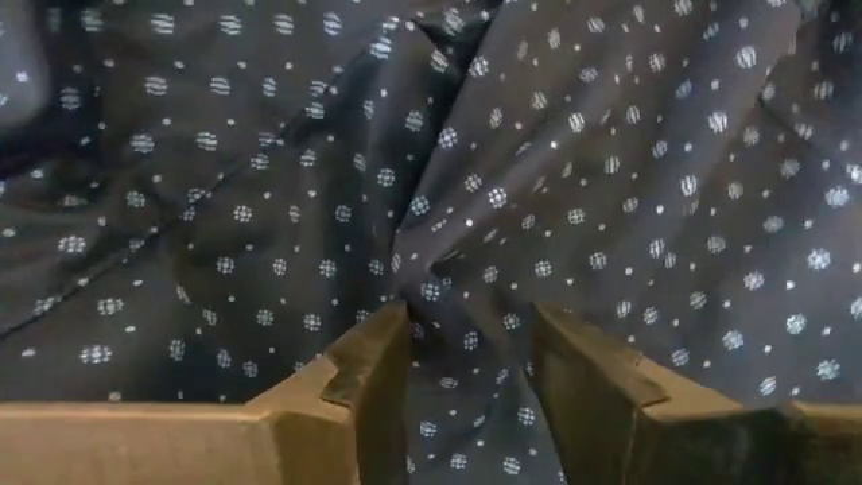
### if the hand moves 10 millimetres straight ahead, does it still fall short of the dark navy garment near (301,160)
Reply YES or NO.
YES

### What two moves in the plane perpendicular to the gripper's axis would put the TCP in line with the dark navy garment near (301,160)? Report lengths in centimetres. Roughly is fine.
Shift 5 centimetres left and 4 centimetres up.

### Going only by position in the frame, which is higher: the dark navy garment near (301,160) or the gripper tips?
In the frame, the dark navy garment near (301,160) appears higher than the gripper tips.

